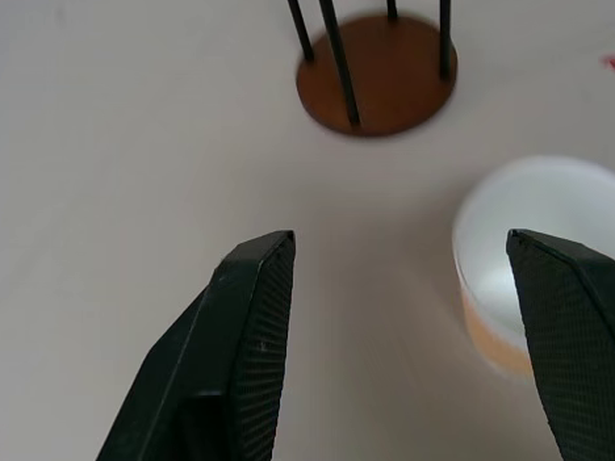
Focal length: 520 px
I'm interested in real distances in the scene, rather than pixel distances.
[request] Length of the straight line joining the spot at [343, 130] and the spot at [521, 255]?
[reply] 22.3 cm
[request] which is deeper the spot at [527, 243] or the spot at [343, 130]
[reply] The spot at [343, 130]
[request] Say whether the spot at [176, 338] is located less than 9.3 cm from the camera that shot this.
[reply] Yes
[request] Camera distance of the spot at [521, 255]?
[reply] 9.7 cm
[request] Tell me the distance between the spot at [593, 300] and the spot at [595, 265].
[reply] 0.8 cm
